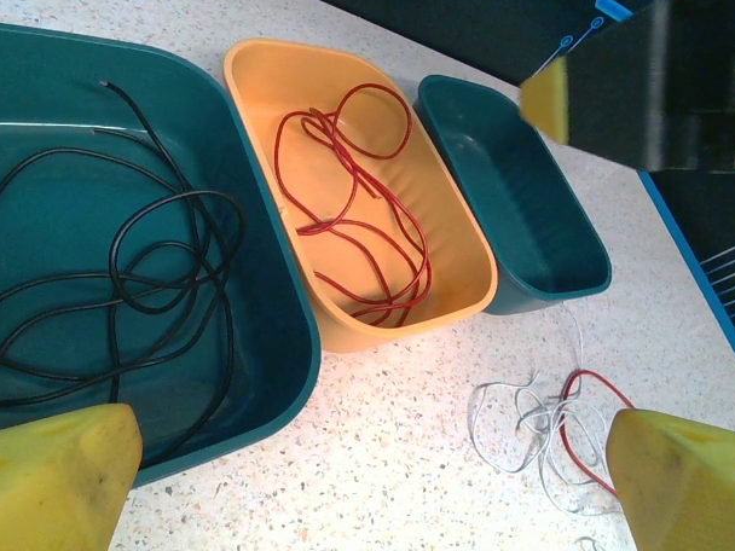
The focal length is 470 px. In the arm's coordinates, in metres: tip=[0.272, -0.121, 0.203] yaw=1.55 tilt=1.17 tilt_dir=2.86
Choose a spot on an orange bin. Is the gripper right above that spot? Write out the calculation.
Orange bin: at (275, 79)
Going straight down, the gripper lands at: (171, 527)
Gap right in the picture ≈ -0.005 m (as if seen from straight overhead; perspective puts the point's pixel right of the landing spot)
Gap up in the picture ≈ 0.314 m
Picture right, in the arm's axes = (cos(yaw), sin(yaw)) = (cos(1.55), sin(1.55)) = (0.021, 1.000)
Picture up, in the arm's axes = (-sin(yaw), cos(yaw)) = (-1.000, 0.021)
Move = gap right × picture right + gap up × picture up = -0.005 × (0.021, 1.000) + 0.314 × (-1.000, 0.021) = (-0.314, 0.002) m
Target = tip + move = (0.272, -0.121) + (-0.314, 0.002) = (-0.042, -0.119) m
Distance to move = √((-0.314)² + 0.002²) = 0.314 m
Lined up (within 0.02 m)? 0.314 ≥ 0.02, so no
